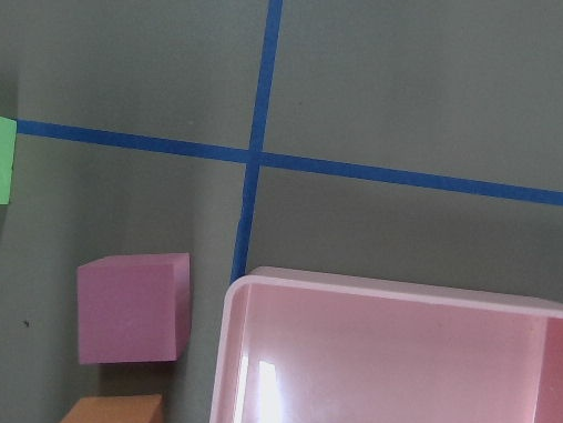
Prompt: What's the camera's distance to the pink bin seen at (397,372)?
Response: It's about 387 millimeters away.

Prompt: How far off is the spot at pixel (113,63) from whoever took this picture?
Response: 372 millimeters or so.

